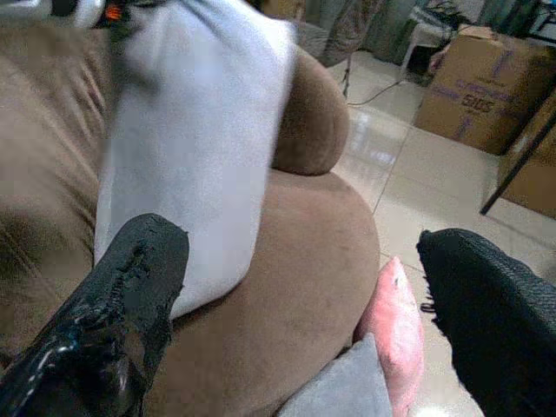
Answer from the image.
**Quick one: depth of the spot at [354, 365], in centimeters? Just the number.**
60.7

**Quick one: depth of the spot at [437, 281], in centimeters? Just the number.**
9.2

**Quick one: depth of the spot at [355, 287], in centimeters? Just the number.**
68.5

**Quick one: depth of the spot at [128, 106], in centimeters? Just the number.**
36.7

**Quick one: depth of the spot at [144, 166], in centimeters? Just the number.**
38.7

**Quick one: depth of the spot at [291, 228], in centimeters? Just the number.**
73.5

